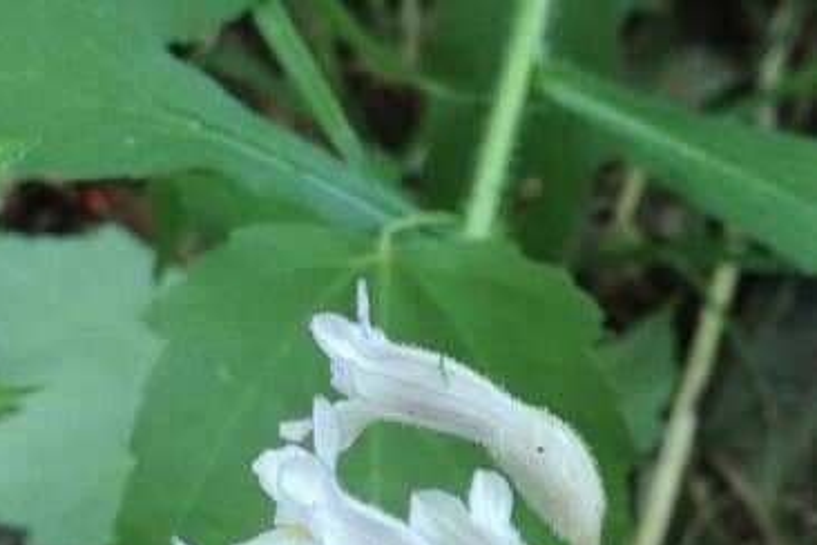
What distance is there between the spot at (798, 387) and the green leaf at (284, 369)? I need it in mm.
121 mm
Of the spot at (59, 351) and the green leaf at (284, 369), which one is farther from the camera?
the spot at (59, 351)
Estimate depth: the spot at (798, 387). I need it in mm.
357 mm
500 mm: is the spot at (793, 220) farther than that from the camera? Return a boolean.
false
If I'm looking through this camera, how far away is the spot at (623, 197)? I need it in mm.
370 mm
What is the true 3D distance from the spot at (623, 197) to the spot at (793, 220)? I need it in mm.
102 mm
